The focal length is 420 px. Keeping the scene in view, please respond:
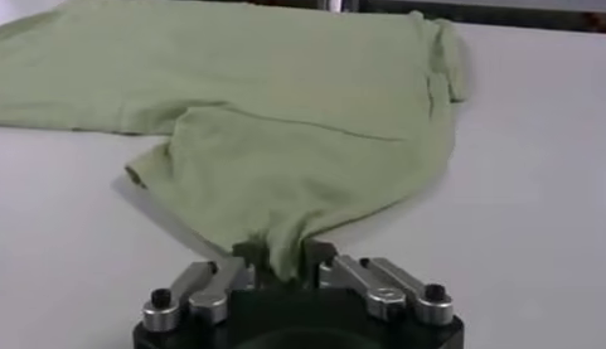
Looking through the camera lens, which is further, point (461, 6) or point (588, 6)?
point (461, 6)

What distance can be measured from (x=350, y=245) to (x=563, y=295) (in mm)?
114

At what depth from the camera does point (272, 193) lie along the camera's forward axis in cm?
26.5

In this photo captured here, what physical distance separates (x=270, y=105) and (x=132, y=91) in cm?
13.6

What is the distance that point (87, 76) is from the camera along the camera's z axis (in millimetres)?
418

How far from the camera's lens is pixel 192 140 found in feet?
0.992

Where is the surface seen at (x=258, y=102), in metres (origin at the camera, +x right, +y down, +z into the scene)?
(-0.040, -0.065, 0.372)

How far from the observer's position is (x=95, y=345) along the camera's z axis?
193mm

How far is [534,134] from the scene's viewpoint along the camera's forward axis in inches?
14.09

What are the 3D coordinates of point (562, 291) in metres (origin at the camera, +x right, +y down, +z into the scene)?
(0.138, 0.062, 0.233)

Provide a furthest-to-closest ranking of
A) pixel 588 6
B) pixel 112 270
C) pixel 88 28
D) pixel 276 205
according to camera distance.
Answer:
pixel 588 6 > pixel 88 28 > pixel 276 205 > pixel 112 270

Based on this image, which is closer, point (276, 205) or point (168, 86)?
point (276, 205)

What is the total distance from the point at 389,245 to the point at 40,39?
499mm

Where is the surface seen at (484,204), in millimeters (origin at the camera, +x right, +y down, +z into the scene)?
(120, 20, 286)

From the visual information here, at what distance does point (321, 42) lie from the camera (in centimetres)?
50.1

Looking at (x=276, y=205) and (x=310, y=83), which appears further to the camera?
(x=310, y=83)

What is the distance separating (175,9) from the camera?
589 millimetres

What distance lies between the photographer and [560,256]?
0.829ft

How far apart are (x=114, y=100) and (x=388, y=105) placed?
252mm

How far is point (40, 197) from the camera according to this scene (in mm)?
272

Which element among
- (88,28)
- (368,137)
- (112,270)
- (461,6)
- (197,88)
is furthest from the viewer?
(461,6)

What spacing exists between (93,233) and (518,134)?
1.091 feet

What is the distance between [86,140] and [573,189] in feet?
1.204
